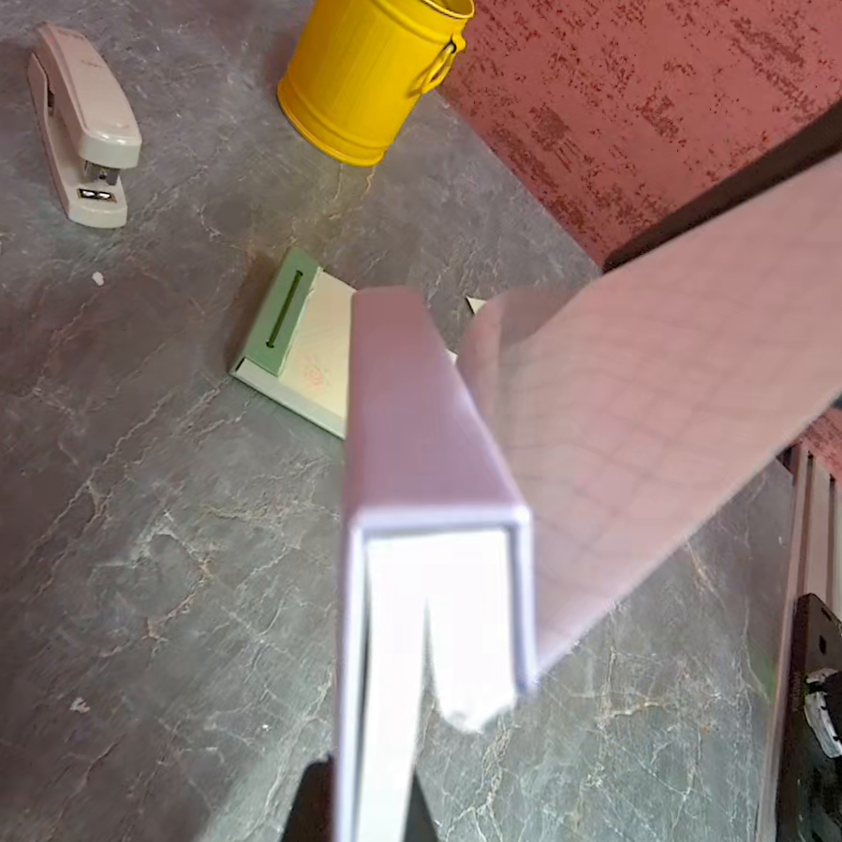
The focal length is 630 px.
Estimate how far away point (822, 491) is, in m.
0.604
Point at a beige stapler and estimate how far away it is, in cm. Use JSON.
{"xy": [78, 98], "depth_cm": 29.3}
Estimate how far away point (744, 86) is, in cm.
54.4
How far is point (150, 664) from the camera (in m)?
0.228
